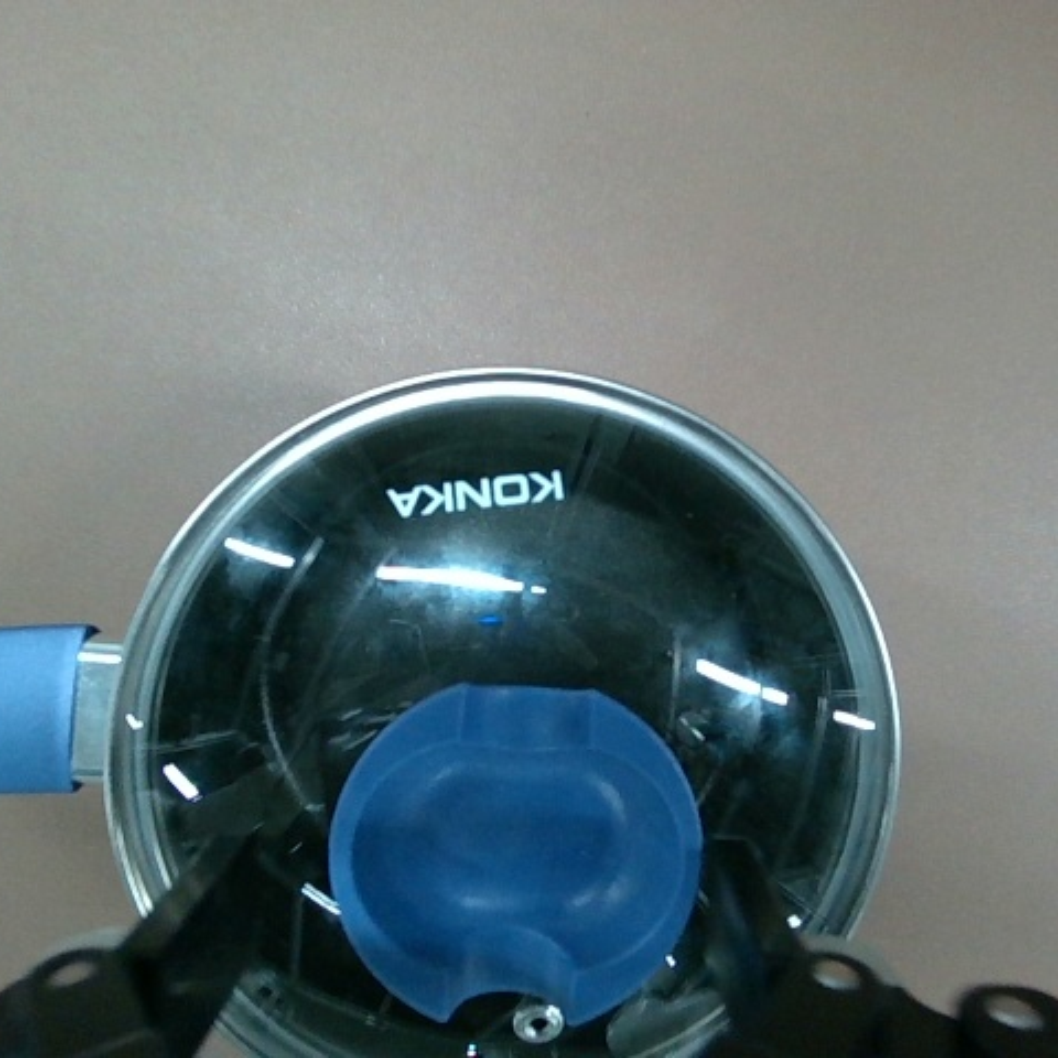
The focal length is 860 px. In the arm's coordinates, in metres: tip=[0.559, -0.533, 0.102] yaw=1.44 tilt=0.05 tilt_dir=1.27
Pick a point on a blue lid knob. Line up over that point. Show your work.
Blue lid knob: at (516, 849)
Going straight down, the gripper lands at: (484, 861)
Error right in the image ≈ 0.006 m
Error up in the image ≈ 0.015 m
Image right, in the arm's axes = (cos(yaw), sin(yaw)) = (cos(1.44), sin(1.44)) = (0.130, 0.991)
Image up, in the arm's axes = (-sin(yaw), cos(yaw)) = (-0.991, 0.130)
Move = error right × image right + error up × image up = 0.006 × (0.130, 0.991) + 0.015 × (-0.991, 0.130) = (-0.014, 0.008) m
Target = tip + move = (0.559, -0.533) + (-0.014, 0.008) = (0.545, -0.525) m
Length of the move = √((-0.014)² + 0.008²) = 0.016 m
Already lined up (within 0.02 m)? 0.016 < 0.02, so yes
